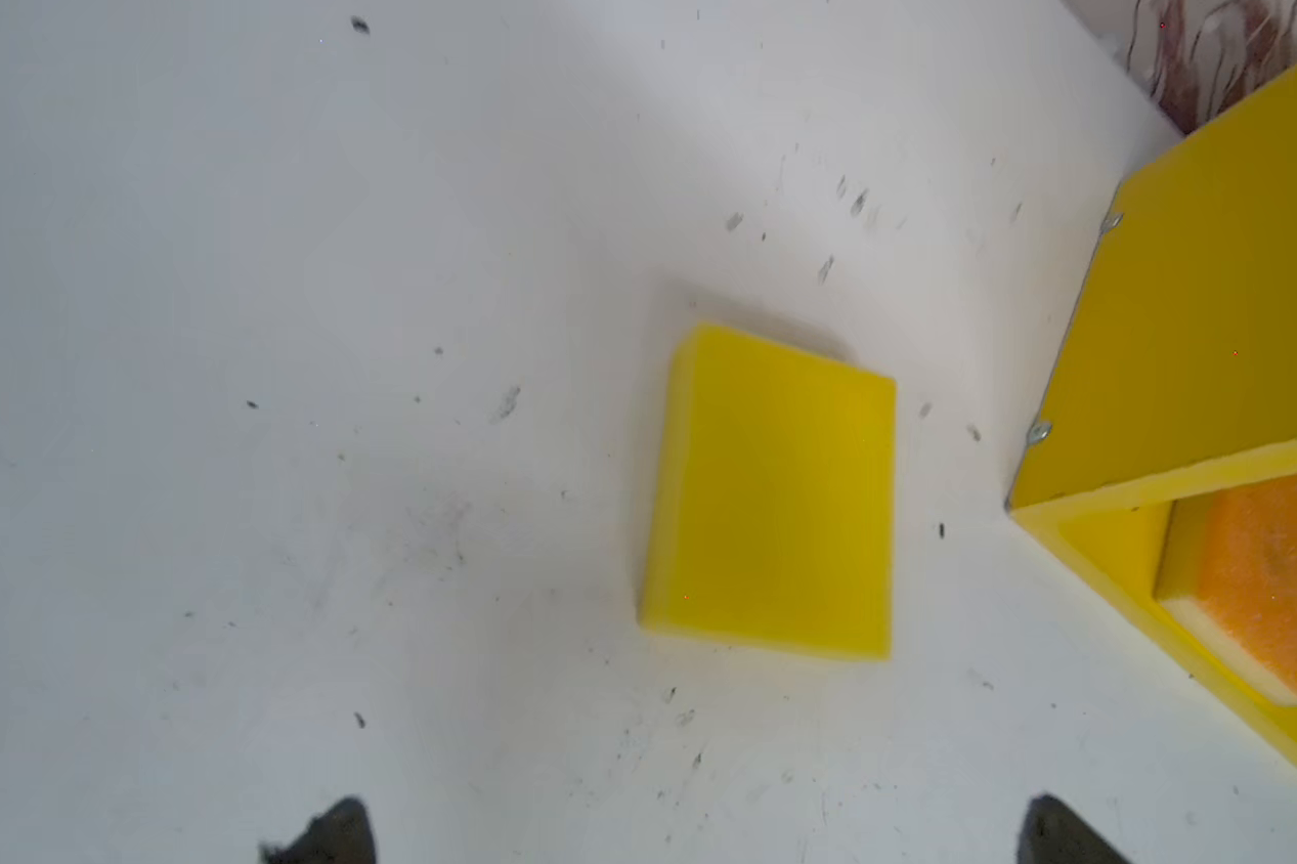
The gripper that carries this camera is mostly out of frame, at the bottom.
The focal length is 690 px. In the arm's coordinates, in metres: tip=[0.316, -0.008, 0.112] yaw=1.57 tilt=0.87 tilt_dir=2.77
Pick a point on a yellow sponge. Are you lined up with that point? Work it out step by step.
Yellow sponge: at (767, 493)
Going straight down, the gripper lands at: (534, 763)
Gap right in the image ≈ 0.058 m
Gap up in the image ≈ 0.067 m
Image right, in the arm's axes = (cos(yaw), sin(yaw)) = (cos(1.57), sin(1.57)) = (0.001, 1.000)
Image up, in the arm's axes = (-sin(yaw), cos(yaw)) = (-1.000, 0.001)
Move = gap right × image right + gap up × image up = 0.058 × (0.001, 1.000) + 0.067 × (-1.000, 0.001) = (-0.067, 0.058) m
New position = tip + move = (0.316, -0.008) + (-0.067, 0.058) = (0.249, 0.050) m
Distance to move = √((-0.067)² + 0.058²) = 0.089 m
Lined up (within 0.02 m)? 0.089 ≥ 0.02, so no
